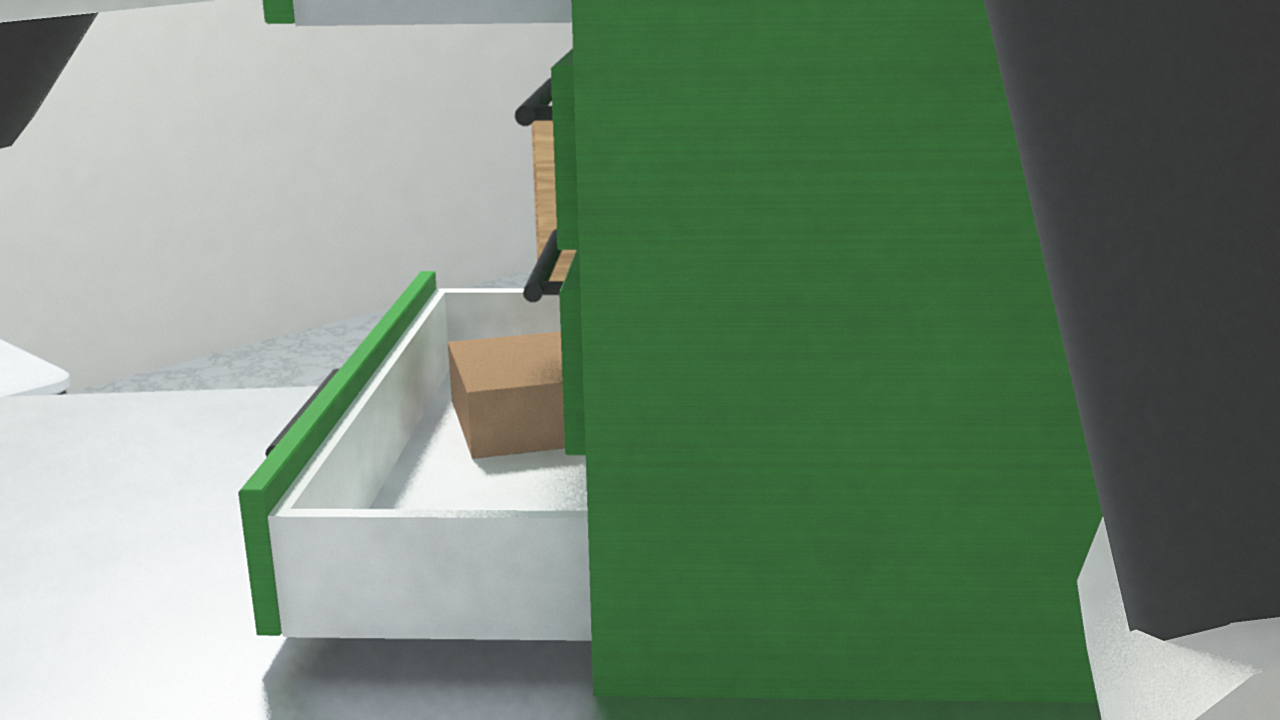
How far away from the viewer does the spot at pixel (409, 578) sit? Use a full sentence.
In this image, the depth of the spot at pixel (409, 578) is roughly 598 mm.

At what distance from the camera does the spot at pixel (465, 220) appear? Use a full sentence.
Looking through the camera, the spot at pixel (465, 220) is about 4454 mm away.

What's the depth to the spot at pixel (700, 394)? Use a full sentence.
The spot at pixel (700, 394) lies at roughly 536 mm from the camera.

